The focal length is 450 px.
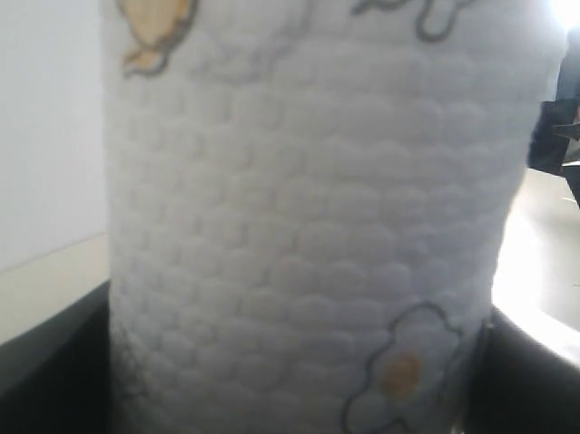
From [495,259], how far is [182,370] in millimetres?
52

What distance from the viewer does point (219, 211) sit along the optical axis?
2.37 inches

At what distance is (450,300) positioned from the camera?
0.068 metres

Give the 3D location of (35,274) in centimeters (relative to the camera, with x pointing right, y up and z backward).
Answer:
(-26.7, -6.0, -47.6)

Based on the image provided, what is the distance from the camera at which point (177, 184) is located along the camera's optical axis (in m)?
0.061

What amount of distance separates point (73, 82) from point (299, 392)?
0.479 meters

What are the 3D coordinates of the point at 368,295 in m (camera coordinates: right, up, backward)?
(0.011, -0.011, -0.063)

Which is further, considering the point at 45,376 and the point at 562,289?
the point at 562,289

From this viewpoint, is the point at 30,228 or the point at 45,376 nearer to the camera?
the point at 45,376

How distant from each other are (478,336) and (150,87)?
65 mm

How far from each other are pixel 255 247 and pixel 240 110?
0.060ft

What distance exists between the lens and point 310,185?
5.7cm

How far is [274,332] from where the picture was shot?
6.4 centimetres

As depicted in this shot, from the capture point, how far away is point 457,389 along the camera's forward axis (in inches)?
3.03

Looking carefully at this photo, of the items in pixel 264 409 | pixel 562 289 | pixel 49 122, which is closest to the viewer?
pixel 264 409

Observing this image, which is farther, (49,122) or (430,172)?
(49,122)

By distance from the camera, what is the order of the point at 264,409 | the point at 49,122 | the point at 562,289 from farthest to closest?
the point at 562,289 > the point at 49,122 > the point at 264,409

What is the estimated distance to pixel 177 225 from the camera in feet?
0.206

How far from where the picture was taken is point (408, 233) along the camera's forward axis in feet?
0.200

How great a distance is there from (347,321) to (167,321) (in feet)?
0.088

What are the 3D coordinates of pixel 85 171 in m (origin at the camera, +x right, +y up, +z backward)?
(-0.238, 0.053, -0.521)

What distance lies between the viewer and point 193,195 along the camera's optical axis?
2.38 inches
